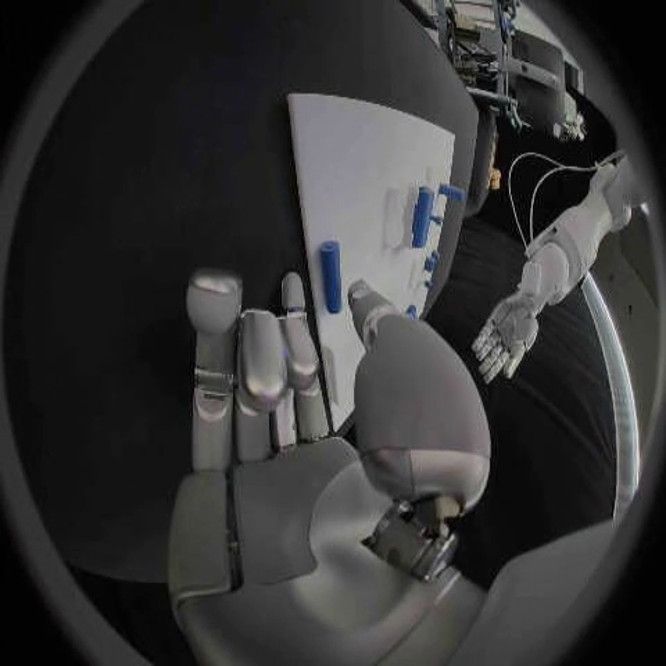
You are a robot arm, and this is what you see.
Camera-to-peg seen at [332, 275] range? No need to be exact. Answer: Around 15 cm.
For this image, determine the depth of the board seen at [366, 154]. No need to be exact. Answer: About 13 cm from the camera.
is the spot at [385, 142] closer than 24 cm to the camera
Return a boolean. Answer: true
